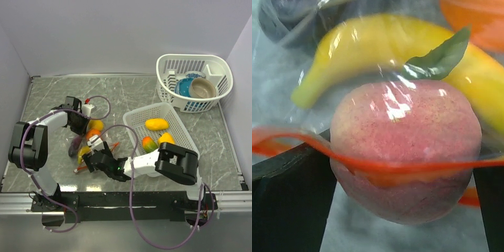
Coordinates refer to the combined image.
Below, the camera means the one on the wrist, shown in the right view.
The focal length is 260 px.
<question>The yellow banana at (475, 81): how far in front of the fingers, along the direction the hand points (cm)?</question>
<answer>1.4 cm.</answer>
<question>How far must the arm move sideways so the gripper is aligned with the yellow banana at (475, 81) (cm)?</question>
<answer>Right by 3.7 cm.</answer>
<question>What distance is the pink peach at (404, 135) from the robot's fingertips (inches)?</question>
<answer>2.0 in.</answer>
